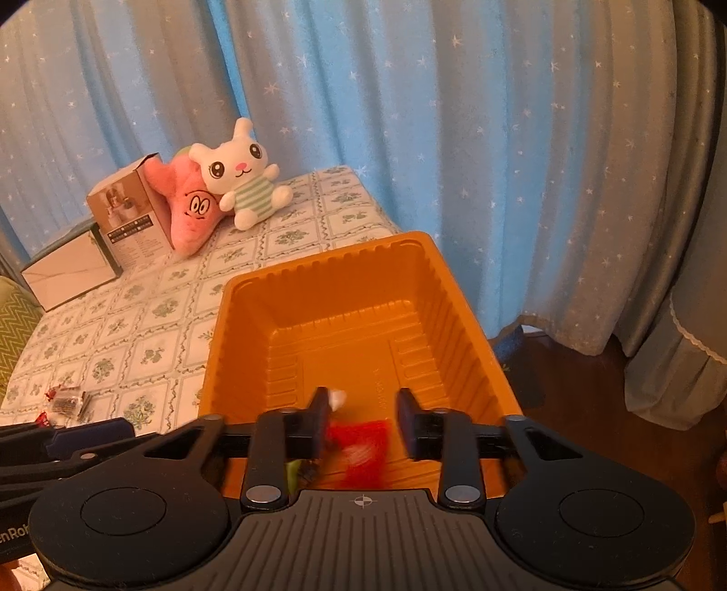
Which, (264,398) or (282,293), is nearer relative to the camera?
(264,398)

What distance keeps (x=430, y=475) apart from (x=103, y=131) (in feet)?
3.629

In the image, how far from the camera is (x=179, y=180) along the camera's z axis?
1.719ft

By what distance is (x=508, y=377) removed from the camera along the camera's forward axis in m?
1.106

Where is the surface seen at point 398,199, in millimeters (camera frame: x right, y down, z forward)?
(93, -294, 830)

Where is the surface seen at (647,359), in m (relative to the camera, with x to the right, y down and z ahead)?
(0.949, 0.147, 0.829)

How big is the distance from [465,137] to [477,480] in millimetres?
787

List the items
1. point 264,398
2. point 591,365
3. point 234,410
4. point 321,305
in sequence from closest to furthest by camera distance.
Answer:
1. point 234,410
2. point 264,398
3. point 321,305
4. point 591,365

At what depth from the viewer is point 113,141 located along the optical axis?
27.46 inches

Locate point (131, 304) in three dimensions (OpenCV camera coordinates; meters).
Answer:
(-0.386, -0.017, 0.478)

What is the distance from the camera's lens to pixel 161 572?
3.3 centimetres

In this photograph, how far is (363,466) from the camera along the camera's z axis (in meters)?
0.215

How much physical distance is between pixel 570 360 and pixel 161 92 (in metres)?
1.534

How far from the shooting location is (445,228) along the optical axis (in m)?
0.887

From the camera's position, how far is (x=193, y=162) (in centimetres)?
52.6

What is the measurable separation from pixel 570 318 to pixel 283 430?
1220mm

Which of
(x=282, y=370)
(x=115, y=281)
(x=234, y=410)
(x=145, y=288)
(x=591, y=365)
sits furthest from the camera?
(x=591, y=365)

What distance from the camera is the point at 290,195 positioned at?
55.7 centimetres

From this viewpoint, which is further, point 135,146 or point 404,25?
point 135,146

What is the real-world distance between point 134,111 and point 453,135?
806 mm

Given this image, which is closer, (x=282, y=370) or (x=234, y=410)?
(x=234, y=410)

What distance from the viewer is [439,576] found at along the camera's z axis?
1.48 inches

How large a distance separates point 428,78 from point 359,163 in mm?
267
